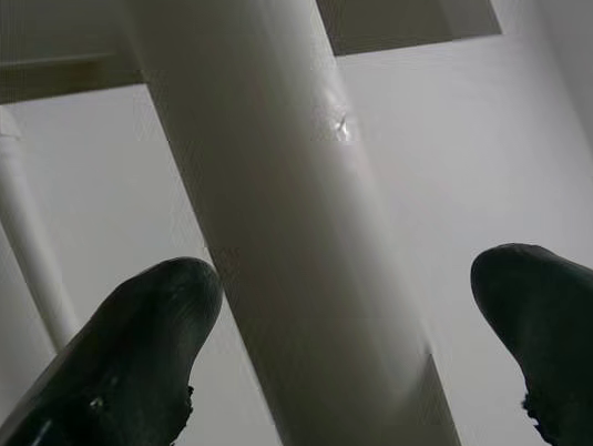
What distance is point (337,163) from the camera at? 81 millimeters.
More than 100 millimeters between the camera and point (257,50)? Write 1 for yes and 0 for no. 0
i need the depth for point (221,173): 79 millimeters.
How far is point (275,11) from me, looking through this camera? 80 millimeters.
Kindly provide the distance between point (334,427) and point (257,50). 67 millimeters.
